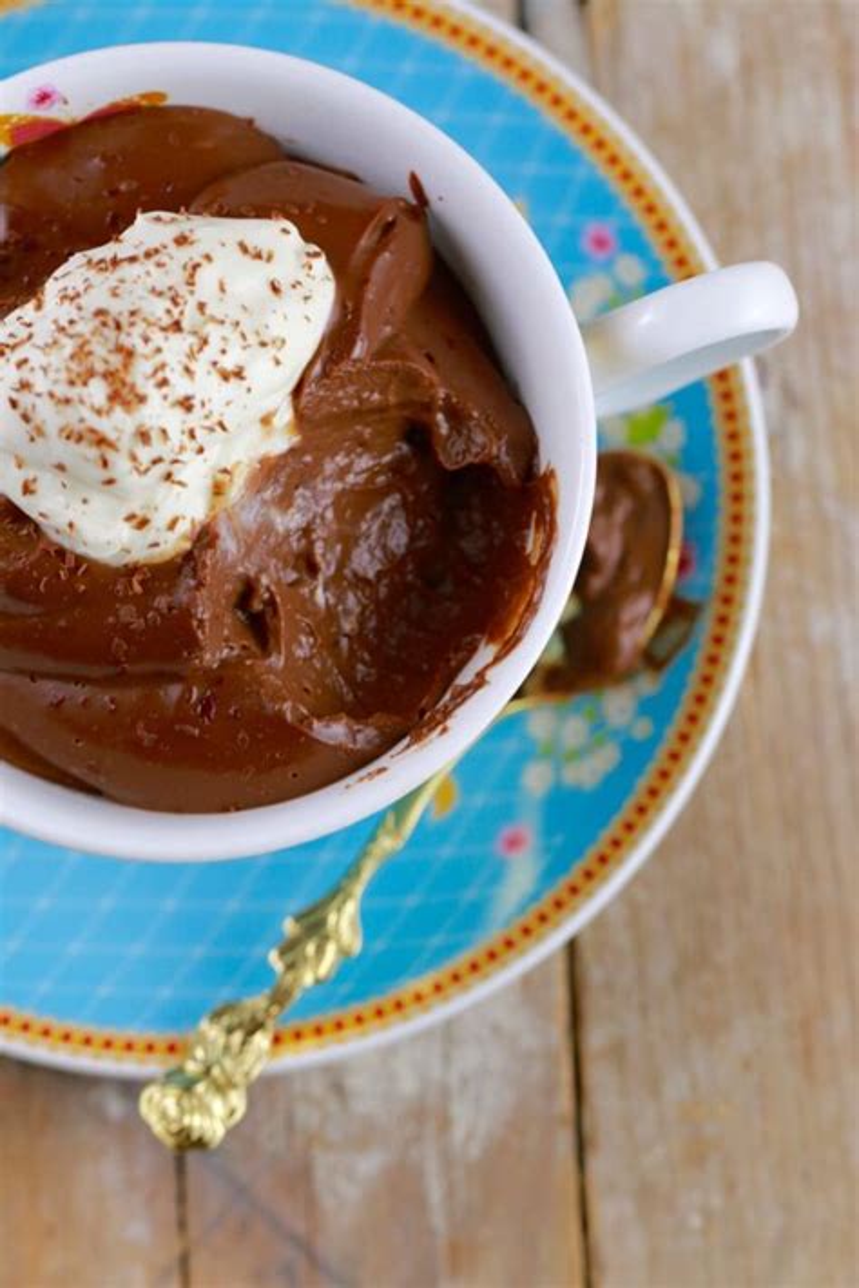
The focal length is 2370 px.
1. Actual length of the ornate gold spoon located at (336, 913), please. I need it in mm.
Around 121 millimeters
